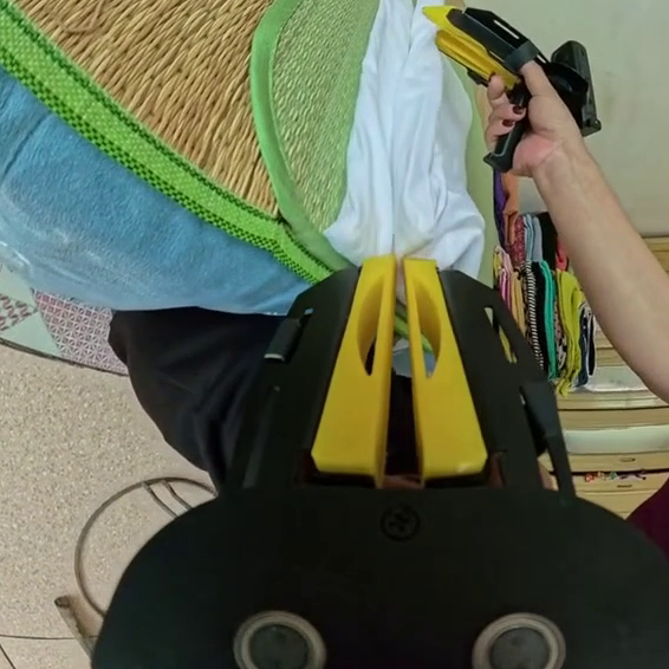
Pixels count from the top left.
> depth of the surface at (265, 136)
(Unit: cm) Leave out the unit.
16.7
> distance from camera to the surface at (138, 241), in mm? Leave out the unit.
155
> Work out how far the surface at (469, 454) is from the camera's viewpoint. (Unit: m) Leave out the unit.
0.064
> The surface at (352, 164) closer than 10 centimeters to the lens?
Nope.
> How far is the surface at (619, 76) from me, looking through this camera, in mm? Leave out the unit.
758
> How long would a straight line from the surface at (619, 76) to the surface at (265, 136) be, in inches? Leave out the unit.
65.9
